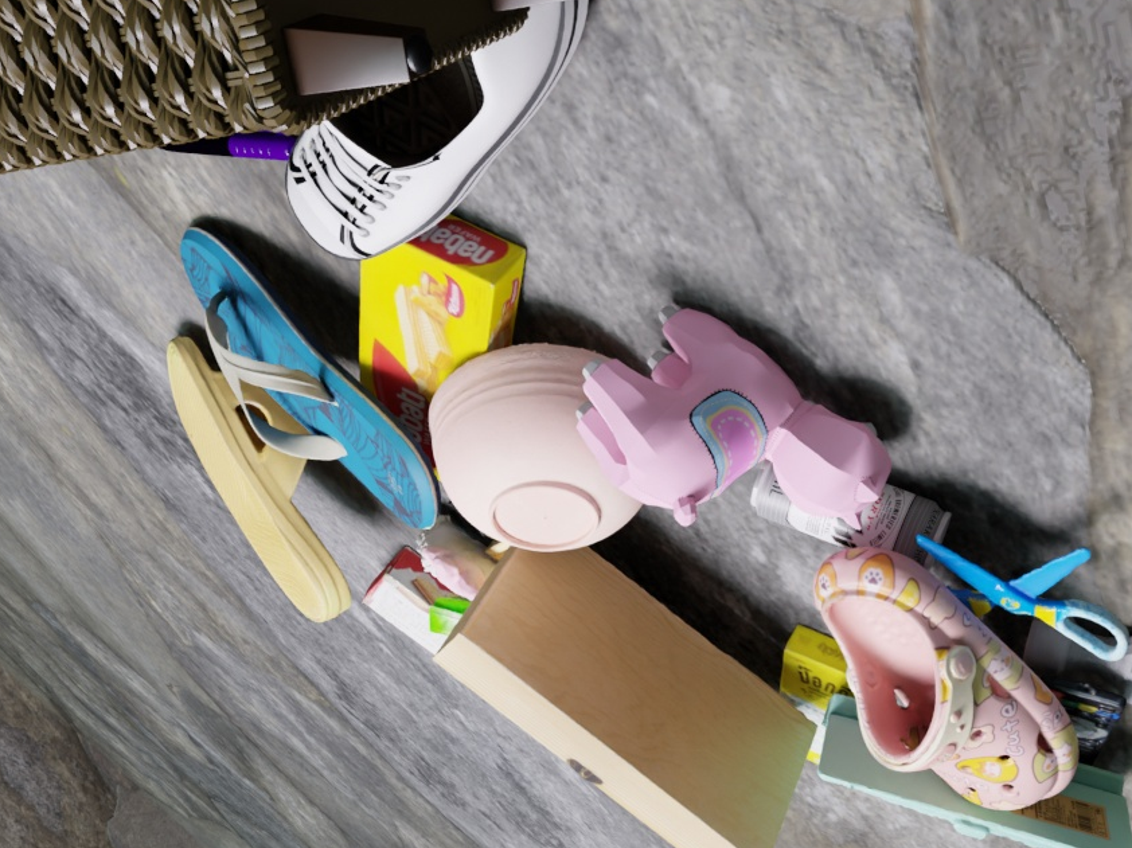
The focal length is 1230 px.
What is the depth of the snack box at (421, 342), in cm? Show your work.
Opposite edges: (428, 230), (428, 460)
Physical size across the view ≈ 14.8 cm
Size in pixels = 460 - 230 = 230 px
Distance from the camera = focal length * physical size / size in pixels = 1230 * 14.8 / 230 = 79.1 cm
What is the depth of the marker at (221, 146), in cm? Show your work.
Opposite edges: (164, 146), (291, 156)
Physical size across the view ≈ 8.1 cm
Size in pixels = sqrt((291 - 164)^2 + (156 - 146)^2) = 127 px
Distance from the camera = focal length * physical size / size in pixels = 1230 * 8.1 / 127 = 78.4 cm
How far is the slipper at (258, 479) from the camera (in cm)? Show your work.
Opposite edges: (184, 335), (334, 619)
Physical size across the view ≈ 26.9 cm
Size in pixels = sqrt((334 - 184)^2 + (619 - 335)^2) = 321 px
Distance from the camera = focal length * physical size / size in pixels = 1230 * 26.9 / 321 = 103.1 cm
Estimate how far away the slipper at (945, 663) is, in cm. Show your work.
Opposite edges: (821, 563), (1059, 794)
Physical size across the view ≈ 18.4 cm
Size in pixels = sqrt((1059 - 821)^2 + (794 - 563)^2) = 332 px
Distance from the camera = focal length * physical size / size in pixels = 1230 * 18.4 / 332 = 68.2 cm
